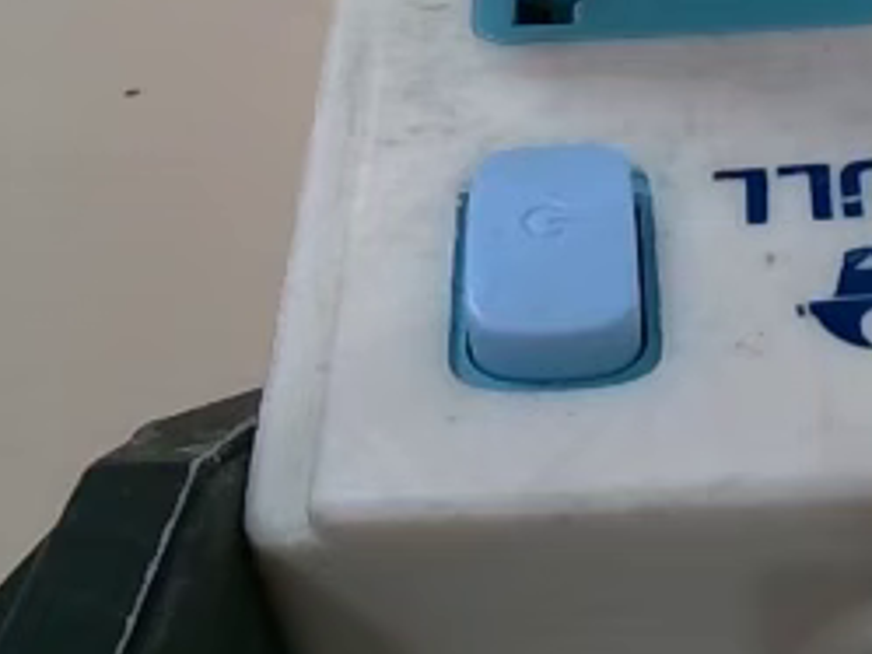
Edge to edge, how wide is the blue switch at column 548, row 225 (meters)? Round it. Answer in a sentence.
A grasp on the blue switch at column 548, row 225 requires a jaw opening of about 0.01 m.
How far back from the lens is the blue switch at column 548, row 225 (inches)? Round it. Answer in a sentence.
From the viewpoint of this photo, the blue switch at column 548, row 225 is 3 in away.
